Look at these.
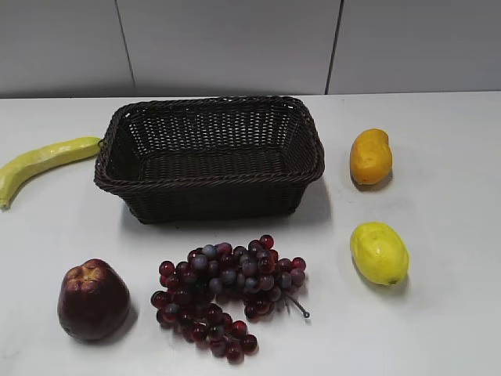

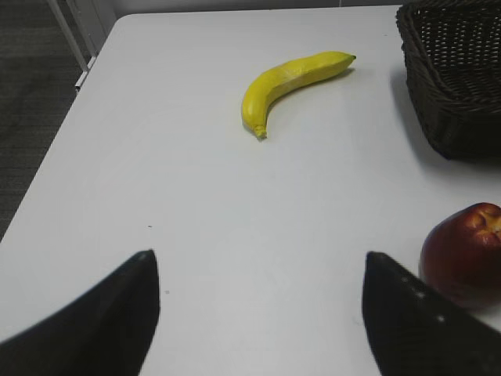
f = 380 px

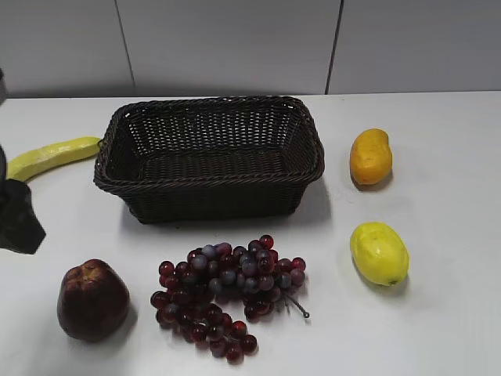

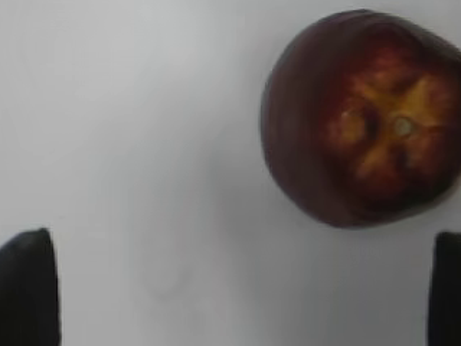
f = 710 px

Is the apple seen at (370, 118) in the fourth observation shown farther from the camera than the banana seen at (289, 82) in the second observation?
no
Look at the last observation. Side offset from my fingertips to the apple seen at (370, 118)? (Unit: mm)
40 mm right
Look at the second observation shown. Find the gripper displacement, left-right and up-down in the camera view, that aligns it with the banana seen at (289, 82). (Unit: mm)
46 mm right; 6 mm up
